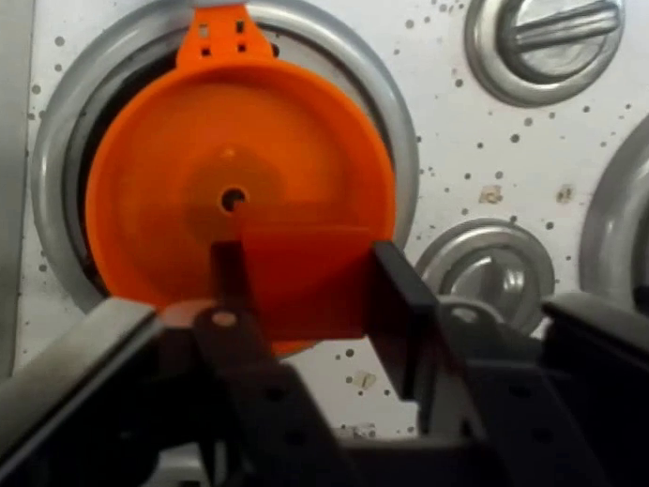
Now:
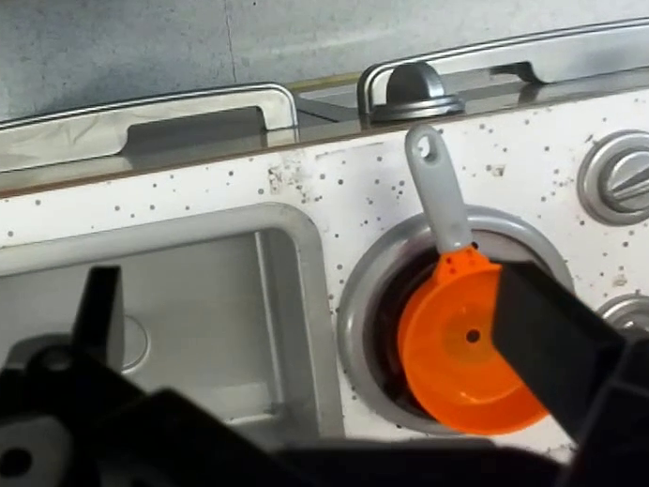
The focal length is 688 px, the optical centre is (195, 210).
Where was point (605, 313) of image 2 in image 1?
[456, 241]
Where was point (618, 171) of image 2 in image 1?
[534, 0]
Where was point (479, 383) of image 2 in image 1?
hidden
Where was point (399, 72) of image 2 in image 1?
out of view
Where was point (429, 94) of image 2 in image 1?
out of view
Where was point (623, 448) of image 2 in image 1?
on the gripper
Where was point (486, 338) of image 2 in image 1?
[243, 197]
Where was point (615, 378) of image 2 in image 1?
on the gripper
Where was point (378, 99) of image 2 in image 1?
out of view
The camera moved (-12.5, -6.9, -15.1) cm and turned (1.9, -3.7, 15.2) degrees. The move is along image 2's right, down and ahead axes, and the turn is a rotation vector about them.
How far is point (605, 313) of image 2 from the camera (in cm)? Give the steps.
Same point in image 1: (456, 241)
Lens distortion: small
With the camera's turn undone = (456, 241) rotated by (-1.9, 3.7, -15.2) degrees = (510, 187)
Shift in y = 187 - 313 = -126 px
Pixels from centre = 187 - 210 = -23 px
Depth = (focal length × move down - pixels from centre × move ahead) / shift = (688 × (-6.9) - (-23) × (-15.1)) / (-126) = (-4747.2 - 347.3) / (-126) = -5094.5 / (-126) = 40.4 cm
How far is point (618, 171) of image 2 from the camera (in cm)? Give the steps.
Same point in image 1: (534, 0)
Lens distortion: small
With the camera's turn undone = (534, 0) rotated by (-1.9, 3.7, -15.2) degrees = (520, -70)
Shift in y = -70 - 171 = -241 px
Pixels from centre = -70 - 210 = -280 px
Depth = (focal length × move down - pixels from centre × move ahead) / shift = (688 × (-6.9) - (-280) × (-15.1)) / (-241) = (-4747.2 - 4228) / (-241) = -8975.2 / (-241) = 37.2 cm
